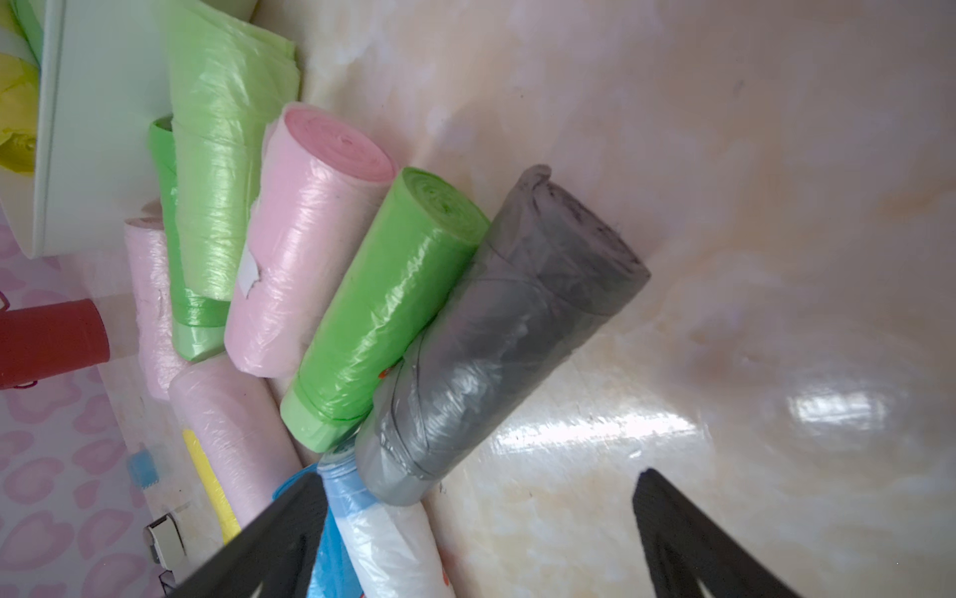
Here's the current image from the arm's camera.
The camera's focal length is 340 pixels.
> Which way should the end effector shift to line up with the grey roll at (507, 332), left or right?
Pretty sure it's right.
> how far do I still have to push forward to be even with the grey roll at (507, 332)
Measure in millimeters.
Roughly 30 mm.
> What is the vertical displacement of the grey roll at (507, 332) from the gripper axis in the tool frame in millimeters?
Shift 31 mm up to line up.
